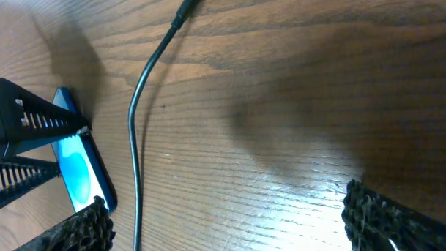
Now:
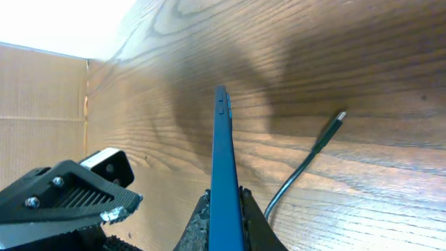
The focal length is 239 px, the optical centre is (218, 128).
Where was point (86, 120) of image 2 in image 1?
out of view
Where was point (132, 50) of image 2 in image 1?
out of view
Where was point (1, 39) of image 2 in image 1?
out of view
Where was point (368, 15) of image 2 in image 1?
out of view
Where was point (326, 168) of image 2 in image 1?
[193, 52]
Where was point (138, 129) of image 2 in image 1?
[18, 65]
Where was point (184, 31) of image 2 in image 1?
out of view
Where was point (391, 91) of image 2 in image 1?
out of view
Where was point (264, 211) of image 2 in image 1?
[137, 122]
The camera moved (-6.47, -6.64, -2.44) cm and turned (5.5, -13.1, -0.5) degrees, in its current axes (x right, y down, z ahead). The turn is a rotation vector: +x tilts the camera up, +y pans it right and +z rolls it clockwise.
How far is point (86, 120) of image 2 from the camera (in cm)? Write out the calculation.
Match in image 1: out of view, so can't triangulate
Depth ≈ 82.7 cm
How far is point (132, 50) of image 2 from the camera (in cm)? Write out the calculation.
Match in image 1: out of view, so can't triangulate
Depth ≈ 51.1 cm
